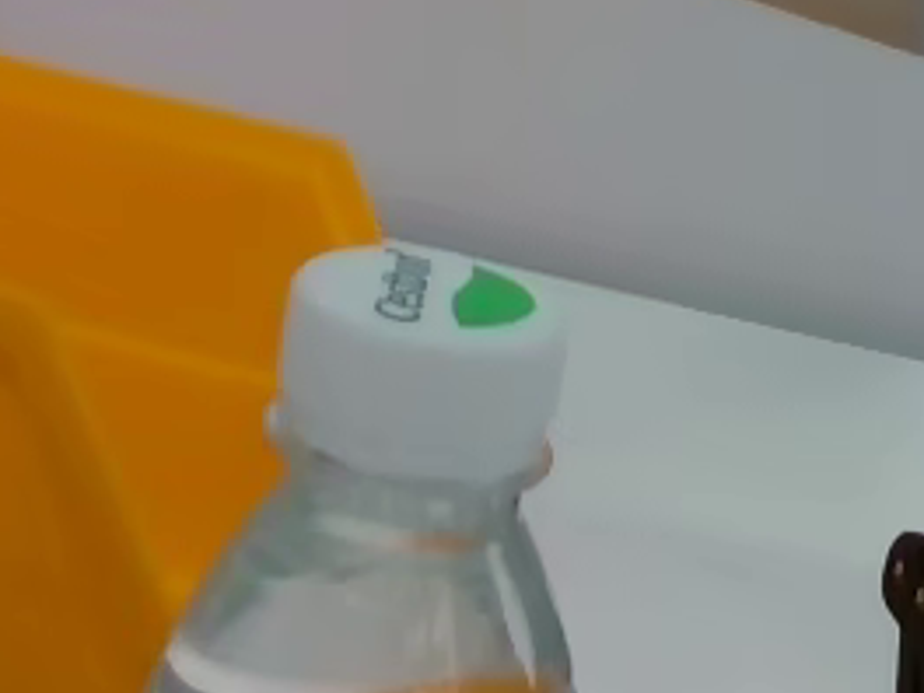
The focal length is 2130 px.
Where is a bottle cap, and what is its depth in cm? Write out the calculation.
Pixel: (421, 372)
Opposite edges: (285, 345), (559, 387)
Size in pixels = √((559 − 285)² + (387 − 345)²) = 277 px
True size ≈ 3.0 cm
Depth = focal length × true size / size in pixels = 2130 × 3.0 / 277 = 23.1 cm
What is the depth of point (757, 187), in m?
0.836
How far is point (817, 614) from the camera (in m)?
0.592
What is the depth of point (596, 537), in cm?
61.4
